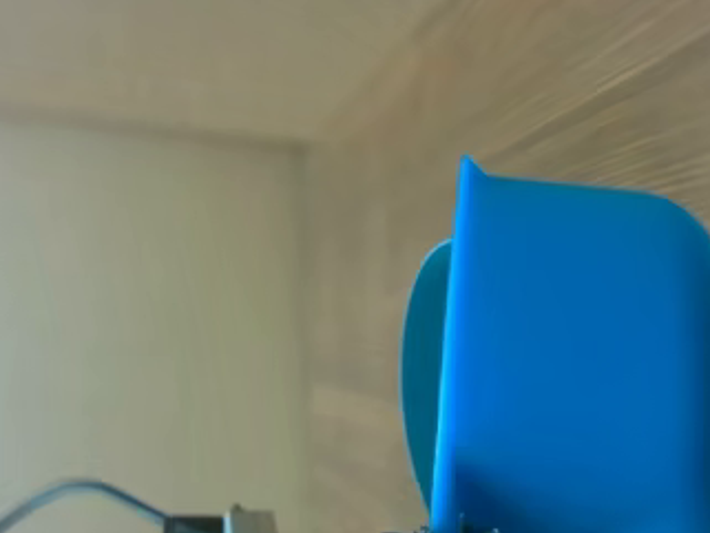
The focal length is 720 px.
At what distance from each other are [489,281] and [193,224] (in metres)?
1.060

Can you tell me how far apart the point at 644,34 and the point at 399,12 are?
0.352 metres

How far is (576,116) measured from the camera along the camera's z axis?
1.483ft

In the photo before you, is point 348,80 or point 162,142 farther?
point 162,142

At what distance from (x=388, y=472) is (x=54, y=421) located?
1.826 feet

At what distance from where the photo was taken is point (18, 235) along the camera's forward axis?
3.486 feet

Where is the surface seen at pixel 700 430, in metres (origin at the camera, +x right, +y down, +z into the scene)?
(0.051, 0.024, 0.100)

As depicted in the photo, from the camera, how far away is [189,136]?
3.688 ft

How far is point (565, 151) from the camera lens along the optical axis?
0.465 m

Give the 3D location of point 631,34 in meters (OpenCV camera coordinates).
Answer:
(0.158, -0.133, 0.400)

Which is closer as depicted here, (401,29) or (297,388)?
(401,29)

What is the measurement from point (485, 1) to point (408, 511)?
48.6 cm

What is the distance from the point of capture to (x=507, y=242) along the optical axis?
0.357 feet

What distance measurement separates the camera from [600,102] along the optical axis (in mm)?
428

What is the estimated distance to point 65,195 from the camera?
107.9 cm

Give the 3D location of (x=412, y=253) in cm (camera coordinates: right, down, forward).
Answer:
(6.0, -1.3, 72.2)

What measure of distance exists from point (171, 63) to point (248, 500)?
0.660m

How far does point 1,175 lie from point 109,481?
0.457 meters

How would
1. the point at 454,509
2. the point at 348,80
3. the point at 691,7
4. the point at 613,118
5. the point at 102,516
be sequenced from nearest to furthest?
the point at 454,509, the point at 691,7, the point at 613,118, the point at 348,80, the point at 102,516

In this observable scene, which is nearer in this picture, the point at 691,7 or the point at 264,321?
the point at 691,7

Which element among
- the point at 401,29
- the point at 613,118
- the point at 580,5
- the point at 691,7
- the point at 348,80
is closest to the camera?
the point at 691,7

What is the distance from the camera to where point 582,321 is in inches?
4.07

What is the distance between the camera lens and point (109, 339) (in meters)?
1.096
